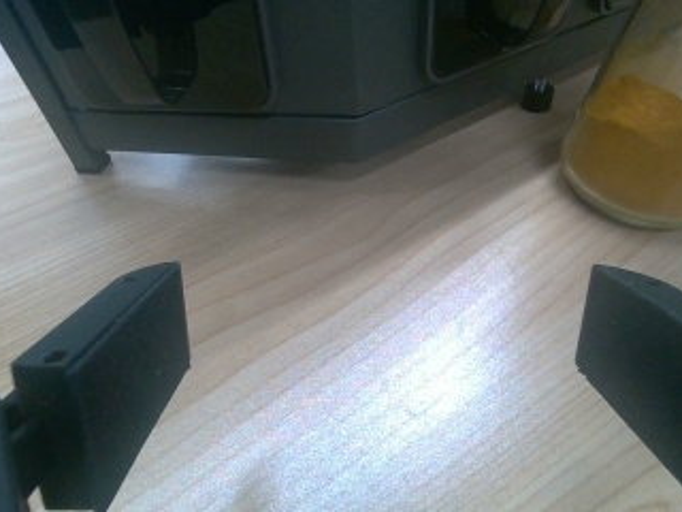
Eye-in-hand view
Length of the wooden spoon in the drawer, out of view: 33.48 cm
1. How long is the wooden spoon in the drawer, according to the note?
The wooden spoon in the drawer is 33.48 cm long.
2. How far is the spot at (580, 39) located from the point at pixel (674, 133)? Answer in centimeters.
7.2 centimeters
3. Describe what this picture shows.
Two dark gripper fingers reach over a light wood-grain surface, with a dark boxy object with glossy panels behind them and a clear container of powder at the right.
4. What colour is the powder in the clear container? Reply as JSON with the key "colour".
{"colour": "orange-yellow"}
